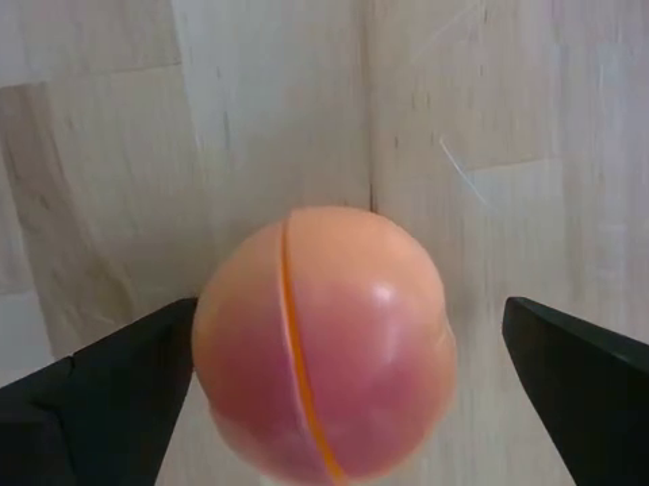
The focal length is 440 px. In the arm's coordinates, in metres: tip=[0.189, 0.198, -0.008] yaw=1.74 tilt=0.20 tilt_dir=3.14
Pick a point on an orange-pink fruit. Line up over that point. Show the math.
Orange-pink fruit: pixel (326, 350)
Where the gripper would land: (366, 317)
Offset right in the image ≈ -0.011 m
Offset up in the image ≈ 0.005 m (measured parallel to the ground, though from here the point appears below the landing spot)
Image right, in the arm's axes = (cos(yaw), sin(yaw)) = (cos(1.74), sin(1.74)) = (-0.168, 0.986)
Image up, in the arm's axes = (-sin(yaw), cos(yaw)) = (-0.986, -0.168)
Move = offset right × image right + offset up × image up = -0.011 × (-0.168, 0.986) + 0.005 × (-0.986, -0.168) = (-0.003, -0.012) m
Goal = tip + move = (0.189, 0.198) + (-0.003, -0.012) = (0.186, 0.186) m
Distance to move = √((-0.003)² + (-0.012)²) = 0.012 m
Lined up before moving (within 0.02 m)? 0.012 < 0.02, so yes
